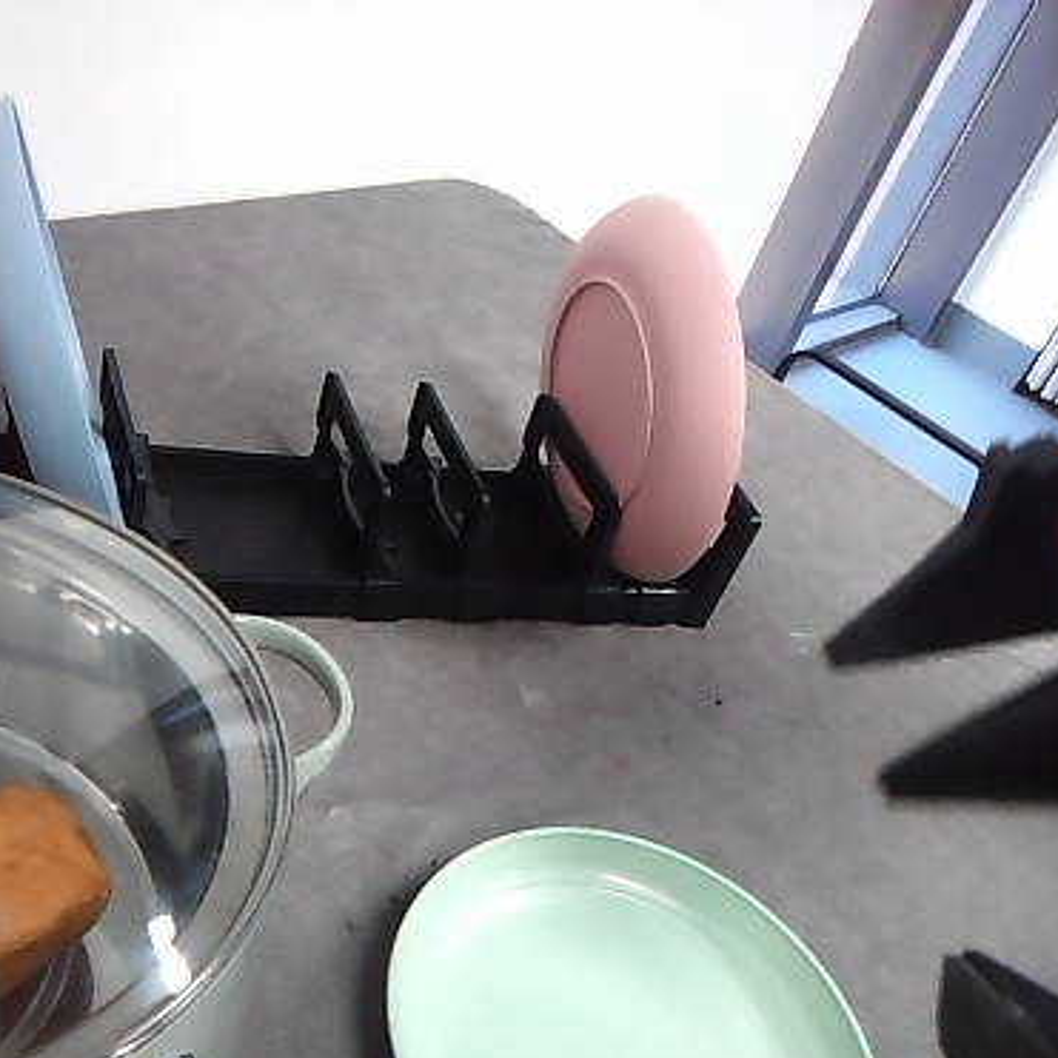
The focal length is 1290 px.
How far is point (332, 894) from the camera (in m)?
0.536
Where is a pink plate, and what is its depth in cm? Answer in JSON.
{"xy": [640, 343], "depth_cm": 63.7}
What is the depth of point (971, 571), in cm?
37.9
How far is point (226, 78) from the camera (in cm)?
91.2
